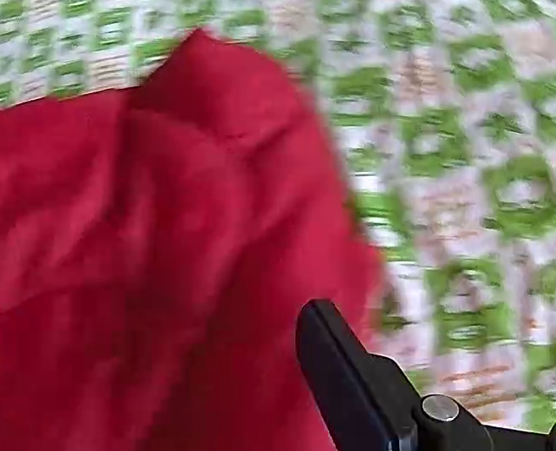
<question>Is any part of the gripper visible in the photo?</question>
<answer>Yes, part of a dark gripper can be seen at the bottom right.</answer>
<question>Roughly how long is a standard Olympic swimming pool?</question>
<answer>50 metres</answer>
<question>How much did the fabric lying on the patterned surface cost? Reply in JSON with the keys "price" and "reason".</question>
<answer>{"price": null, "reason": "The photo can't show what the fabric cost."}</answer>
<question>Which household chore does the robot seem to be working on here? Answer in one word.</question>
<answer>Laundry</answer>
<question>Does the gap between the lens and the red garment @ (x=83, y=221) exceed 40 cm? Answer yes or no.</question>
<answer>No</answer>
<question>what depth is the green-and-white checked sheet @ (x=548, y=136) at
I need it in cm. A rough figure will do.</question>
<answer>26</answer>
